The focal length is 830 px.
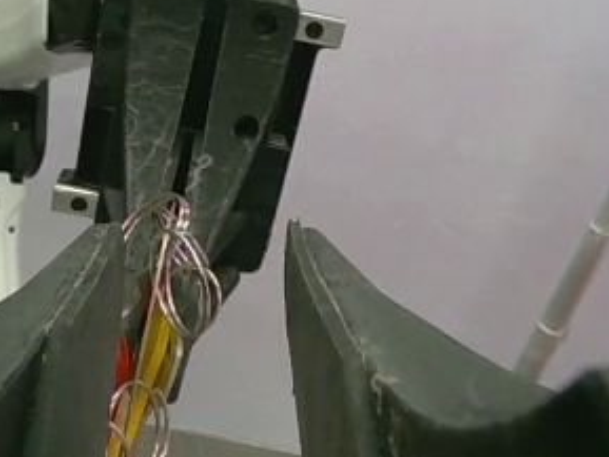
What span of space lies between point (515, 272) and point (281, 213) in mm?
262

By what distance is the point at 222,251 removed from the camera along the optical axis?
0.273 metres

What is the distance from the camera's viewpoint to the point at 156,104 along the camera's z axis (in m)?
0.239

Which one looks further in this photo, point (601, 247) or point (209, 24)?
point (601, 247)

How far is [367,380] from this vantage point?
0.267 ft

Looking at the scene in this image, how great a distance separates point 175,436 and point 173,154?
0.671 meters

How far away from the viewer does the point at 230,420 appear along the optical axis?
0.943m

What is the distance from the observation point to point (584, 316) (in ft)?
3.120

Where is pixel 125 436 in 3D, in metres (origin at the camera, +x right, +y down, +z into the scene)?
(-0.042, 0.048, 0.194)

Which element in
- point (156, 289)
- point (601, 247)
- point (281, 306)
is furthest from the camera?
point (281, 306)

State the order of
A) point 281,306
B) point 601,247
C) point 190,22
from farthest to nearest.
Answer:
1. point 281,306
2. point 601,247
3. point 190,22

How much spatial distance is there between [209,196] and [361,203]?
24.72 inches

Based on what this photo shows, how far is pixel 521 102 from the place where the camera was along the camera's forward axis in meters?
0.833

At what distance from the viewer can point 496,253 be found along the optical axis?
90.4 centimetres

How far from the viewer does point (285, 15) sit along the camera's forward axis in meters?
0.243

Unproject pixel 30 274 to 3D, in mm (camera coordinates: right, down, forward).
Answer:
(-280, 48, 829)

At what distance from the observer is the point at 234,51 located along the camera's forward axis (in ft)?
0.791

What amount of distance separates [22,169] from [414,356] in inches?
21.24

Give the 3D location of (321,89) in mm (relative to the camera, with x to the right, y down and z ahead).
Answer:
(15, -135, 800)

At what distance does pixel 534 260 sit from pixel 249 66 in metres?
0.722

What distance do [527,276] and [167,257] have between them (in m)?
0.749

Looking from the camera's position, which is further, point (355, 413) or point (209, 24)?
point (209, 24)

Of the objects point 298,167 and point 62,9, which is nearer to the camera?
point 62,9
